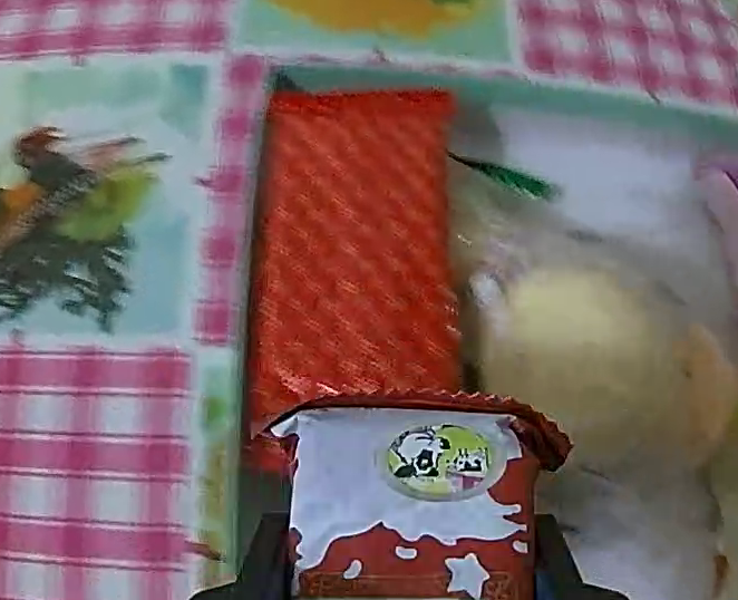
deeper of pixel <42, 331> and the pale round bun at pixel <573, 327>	pixel <42, 331>
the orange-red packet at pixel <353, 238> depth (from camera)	19.3cm
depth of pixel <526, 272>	18.7cm
